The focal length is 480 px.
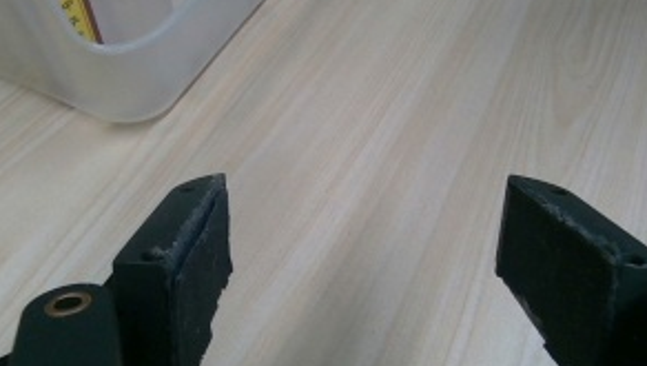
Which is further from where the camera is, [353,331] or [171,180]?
[171,180]

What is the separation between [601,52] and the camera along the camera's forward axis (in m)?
0.268

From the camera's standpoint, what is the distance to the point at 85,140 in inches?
7.88

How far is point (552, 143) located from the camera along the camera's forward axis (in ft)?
0.744

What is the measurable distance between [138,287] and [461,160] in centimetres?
17.3

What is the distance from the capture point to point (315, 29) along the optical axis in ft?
0.829

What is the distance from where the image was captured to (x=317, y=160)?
0.207 metres

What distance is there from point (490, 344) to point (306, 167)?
0.098 meters

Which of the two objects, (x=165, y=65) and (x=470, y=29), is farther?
(x=470, y=29)

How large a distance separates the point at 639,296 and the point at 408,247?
0.399 ft

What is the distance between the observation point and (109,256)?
0.175 metres

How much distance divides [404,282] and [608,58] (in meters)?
0.186

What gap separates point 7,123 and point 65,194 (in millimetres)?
47

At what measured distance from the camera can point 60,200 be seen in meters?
0.184

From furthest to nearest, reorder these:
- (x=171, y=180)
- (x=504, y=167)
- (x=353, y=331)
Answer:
(x=504, y=167) → (x=171, y=180) → (x=353, y=331)

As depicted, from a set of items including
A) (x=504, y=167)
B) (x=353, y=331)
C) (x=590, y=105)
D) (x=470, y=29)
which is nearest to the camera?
(x=353, y=331)

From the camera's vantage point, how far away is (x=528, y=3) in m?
0.286

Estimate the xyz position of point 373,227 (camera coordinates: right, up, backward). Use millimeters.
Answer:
(20, -18, -193)

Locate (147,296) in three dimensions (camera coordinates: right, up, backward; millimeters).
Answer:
(-25, -16, -69)

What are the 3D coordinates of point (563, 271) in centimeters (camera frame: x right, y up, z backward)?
(4.0, -1.5, -8.1)

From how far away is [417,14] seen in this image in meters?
0.268

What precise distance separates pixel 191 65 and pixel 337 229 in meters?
0.093

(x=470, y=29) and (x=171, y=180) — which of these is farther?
(x=470, y=29)
